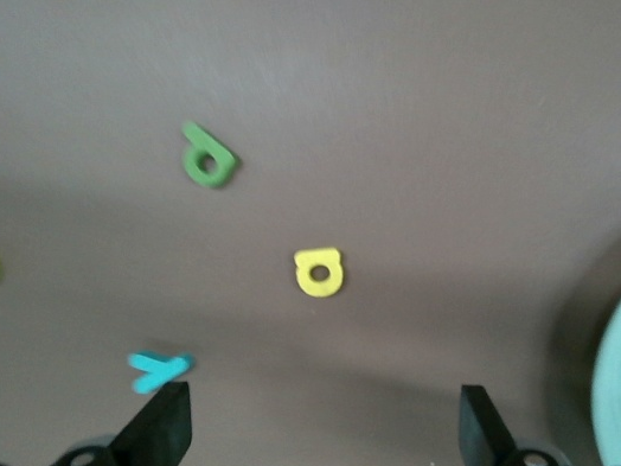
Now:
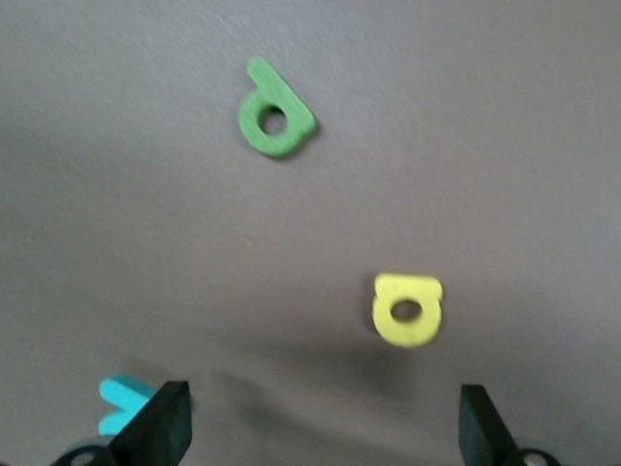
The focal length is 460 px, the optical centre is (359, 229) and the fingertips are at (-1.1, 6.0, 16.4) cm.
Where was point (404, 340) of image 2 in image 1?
[321, 292]
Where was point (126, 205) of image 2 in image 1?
[121, 235]
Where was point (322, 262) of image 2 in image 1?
[259, 251]
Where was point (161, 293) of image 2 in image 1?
[158, 291]
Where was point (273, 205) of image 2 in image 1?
[219, 219]
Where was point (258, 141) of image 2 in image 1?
[199, 178]
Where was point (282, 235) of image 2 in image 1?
[229, 238]
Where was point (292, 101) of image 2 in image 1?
[216, 148]
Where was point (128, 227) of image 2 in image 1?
[126, 250]
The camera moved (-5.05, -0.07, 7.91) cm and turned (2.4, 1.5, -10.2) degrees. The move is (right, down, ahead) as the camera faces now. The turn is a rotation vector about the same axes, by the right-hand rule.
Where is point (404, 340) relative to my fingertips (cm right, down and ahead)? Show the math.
Match in image 1: (321, 292)
Lens distortion: small
Corrected for the turn = (321, 292) rotated by (-2.4, -1.5, 10.2) degrees = (296, 303)
Disparity in x = 296 - 404 = -108 px
Pixels from centre = 296 - 359 = -63 px
Depth = (focal length * move right - pixels from centre * move ahead) / disparity = (460 * (-5.05) - (-63) * 7.91) / (-108) = (-2323 - (-498.33)) / (-108) = -1824.67 / (-108) = 16.9 cm
Right of the camera = (x - centre x) * depth / focal length = (404 - 359) * 16.9 / 460 = 1.7 cm
Down from the camera = (y - centre y) * depth / focal length = (340 - 229) * 16.9 / 460 = 4.1 cm
From the fingertips = (right, down, depth) - fingertips = (1.7, 4.1, 16.9) - (-1.1, 6.0, 16.4) = (2.8, -1.9, 0.5) cm
If I closed now, would that point be between the fingertips? maybe
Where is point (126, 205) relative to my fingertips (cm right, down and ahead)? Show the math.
Match in image 1: (121, 235)
Lens distortion: small
Corrected for the turn = (121, 235) rotated by (-2.4, -1.5, 10.2) degrees = (107, 210)
Disparity in x = 107 - 126 = -19 px
Pixels from centre = 107 - 359 = -252 px
Depth = (focal length * move right - pixels from centre * move ahead) / disparity = (460 * (-5.05) - (-252) * 7.91) / (-19) = (-2323 - (-1993.32)) / (-19) = -329.68 / (-19) = 17.4 cm
Right of the camera = (x - centre x) * depth / focal length = (126 - 359) * 17.4 / 460 = -8.8 cm
Down from the camera = (y - centre y) * depth / focal length = (205 - 229) * 17.4 / 460 = -0.9 cm
From the fingertips = (right, down, depth) - fingertips = (-8.8, -0.9, 17.4) - (-1.1, 6.0, 16.4) = (-7.7, -6.9, 1.0) cm
If I closed now, would that point be between the fingertips? no
